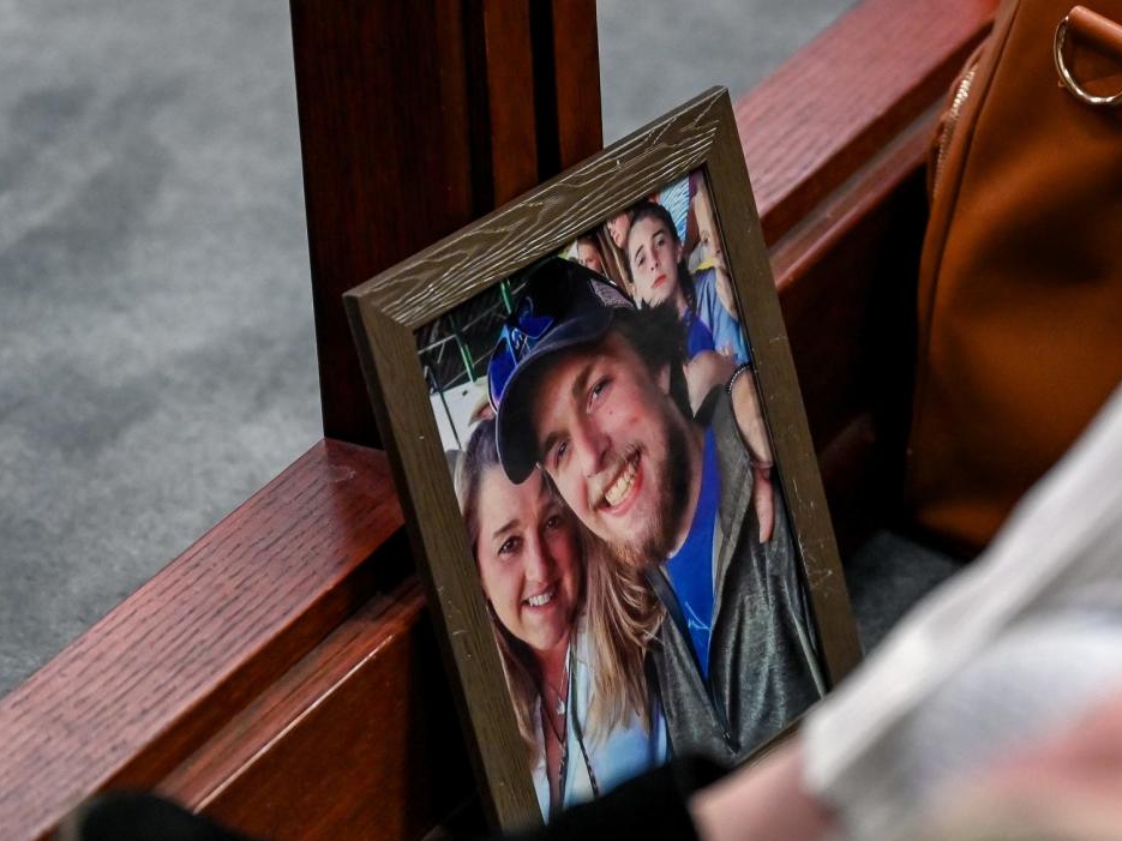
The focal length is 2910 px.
> width check, the framed photograph vs 0.4 m: is it wider
no
> What would the framed photograph measure tip to tip (m)?
0.28
> I'm about to grab the wooden picture frame. How wide is it (m)?
0.21
